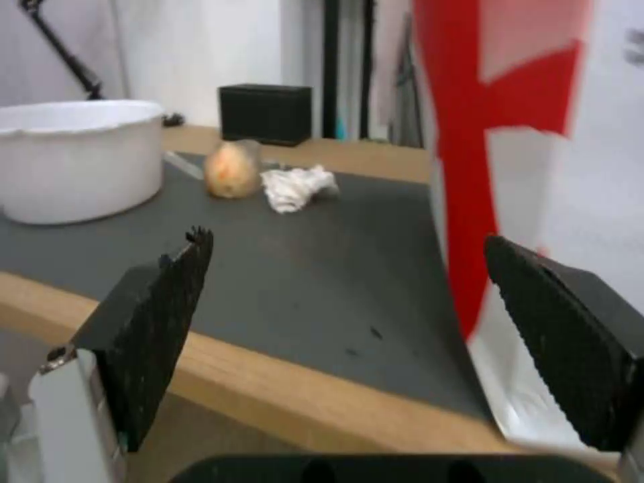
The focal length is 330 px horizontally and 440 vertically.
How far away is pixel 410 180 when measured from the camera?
0.566 m

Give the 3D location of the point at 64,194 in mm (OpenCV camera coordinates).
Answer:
(-308, -42, 384)

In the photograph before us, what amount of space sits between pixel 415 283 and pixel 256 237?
0.608ft

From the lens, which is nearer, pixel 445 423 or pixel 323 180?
pixel 445 423

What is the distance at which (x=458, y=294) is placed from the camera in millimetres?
229

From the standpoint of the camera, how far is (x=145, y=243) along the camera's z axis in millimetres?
366

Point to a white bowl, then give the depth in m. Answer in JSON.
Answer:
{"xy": [78, 158], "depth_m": 0.374}

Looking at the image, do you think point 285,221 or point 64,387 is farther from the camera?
point 285,221

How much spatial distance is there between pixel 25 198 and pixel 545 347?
0.508m

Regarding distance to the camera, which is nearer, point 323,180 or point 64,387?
point 64,387

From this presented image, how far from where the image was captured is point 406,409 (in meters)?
0.217

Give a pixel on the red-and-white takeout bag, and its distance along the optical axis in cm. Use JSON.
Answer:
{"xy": [536, 167], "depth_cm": 16.2}

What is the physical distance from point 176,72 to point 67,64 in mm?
256

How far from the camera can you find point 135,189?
0.436m

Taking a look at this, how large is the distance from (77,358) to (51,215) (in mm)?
426

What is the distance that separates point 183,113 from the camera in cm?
98.3

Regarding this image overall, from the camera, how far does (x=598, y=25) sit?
139 millimetres

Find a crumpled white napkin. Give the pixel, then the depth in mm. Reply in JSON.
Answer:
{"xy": [295, 188], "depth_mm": 453}

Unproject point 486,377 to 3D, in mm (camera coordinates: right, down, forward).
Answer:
(102, 64, 202)

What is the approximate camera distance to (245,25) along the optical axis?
84.4 centimetres
